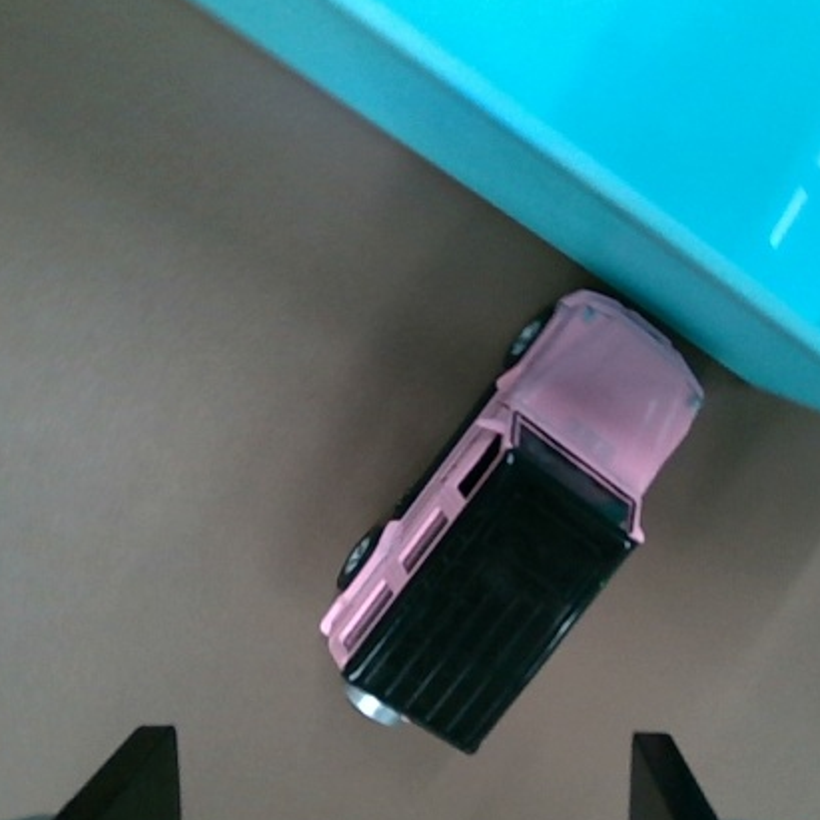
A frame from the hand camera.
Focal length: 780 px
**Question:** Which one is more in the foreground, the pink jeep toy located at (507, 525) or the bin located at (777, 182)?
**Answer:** The pink jeep toy

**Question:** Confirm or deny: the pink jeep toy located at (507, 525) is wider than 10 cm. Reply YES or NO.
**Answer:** NO

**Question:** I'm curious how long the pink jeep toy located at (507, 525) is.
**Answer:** 13.3 cm

